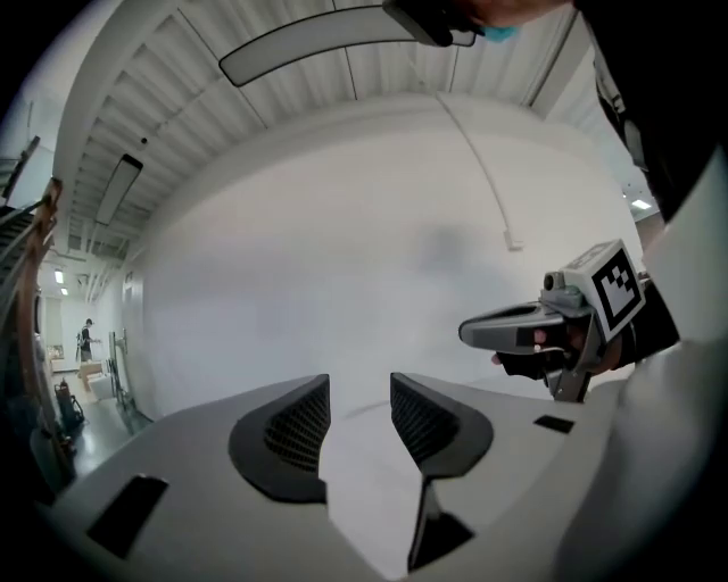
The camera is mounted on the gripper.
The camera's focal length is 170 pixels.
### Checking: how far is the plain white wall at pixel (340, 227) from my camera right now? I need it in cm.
74.6 cm

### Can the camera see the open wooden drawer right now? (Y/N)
N

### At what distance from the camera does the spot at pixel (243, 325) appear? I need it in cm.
79.0 cm

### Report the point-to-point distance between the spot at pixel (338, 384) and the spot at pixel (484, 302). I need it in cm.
70.8 cm

